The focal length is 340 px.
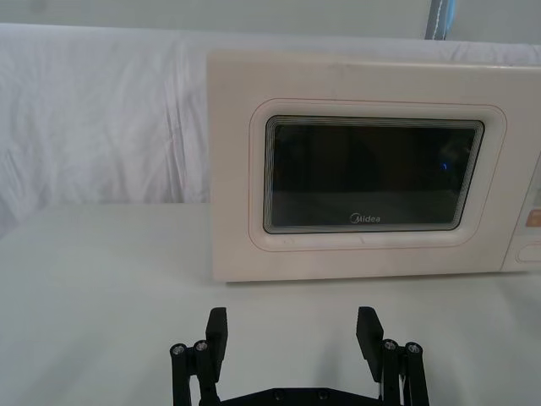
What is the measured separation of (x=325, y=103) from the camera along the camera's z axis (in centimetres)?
31.0

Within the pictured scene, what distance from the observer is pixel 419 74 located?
0.310 meters

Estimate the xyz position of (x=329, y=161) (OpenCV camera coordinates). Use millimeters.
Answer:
(57, -42, 340)

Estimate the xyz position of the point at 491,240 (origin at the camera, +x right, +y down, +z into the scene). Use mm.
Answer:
(260, 44, 395)

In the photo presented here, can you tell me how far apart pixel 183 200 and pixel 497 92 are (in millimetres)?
555

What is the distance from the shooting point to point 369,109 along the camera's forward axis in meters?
0.319

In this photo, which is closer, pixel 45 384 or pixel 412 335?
pixel 45 384

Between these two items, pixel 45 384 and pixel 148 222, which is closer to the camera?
pixel 45 384

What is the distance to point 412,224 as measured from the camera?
1.254 ft

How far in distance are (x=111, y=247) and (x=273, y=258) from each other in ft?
0.850

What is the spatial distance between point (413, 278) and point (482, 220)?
10.4cm

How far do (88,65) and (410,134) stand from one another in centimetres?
56.1

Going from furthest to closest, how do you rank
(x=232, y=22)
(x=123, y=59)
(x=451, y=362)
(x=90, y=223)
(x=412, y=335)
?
(x=232, y=22) > (x=123, y=59) > (x=90, y=223) > (x=412, y=335) > (x=451, y=362)

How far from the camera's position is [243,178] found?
0.326 meters

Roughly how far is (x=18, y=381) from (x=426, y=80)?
447 mm

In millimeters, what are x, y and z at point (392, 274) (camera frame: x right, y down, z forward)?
(143, 85, 399)

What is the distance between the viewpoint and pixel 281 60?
0.957ft

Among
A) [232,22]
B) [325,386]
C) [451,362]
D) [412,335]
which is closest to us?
[325,386]

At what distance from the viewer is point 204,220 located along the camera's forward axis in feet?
1.870

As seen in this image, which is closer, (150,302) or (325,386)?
(325,386)

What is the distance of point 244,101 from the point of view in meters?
0.298

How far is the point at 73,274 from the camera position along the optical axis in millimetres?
418

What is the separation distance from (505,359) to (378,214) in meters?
0.177
